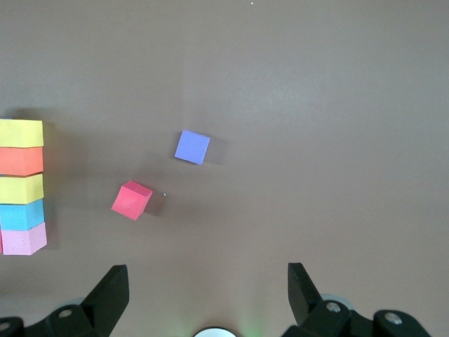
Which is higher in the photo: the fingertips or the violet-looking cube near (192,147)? The violet-looking cube near (192,147).
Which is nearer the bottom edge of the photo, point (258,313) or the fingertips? Point (258,313).
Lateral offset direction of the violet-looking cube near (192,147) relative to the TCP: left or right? Left.
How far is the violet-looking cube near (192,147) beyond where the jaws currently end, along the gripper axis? Approximately 43.1 centimetres.
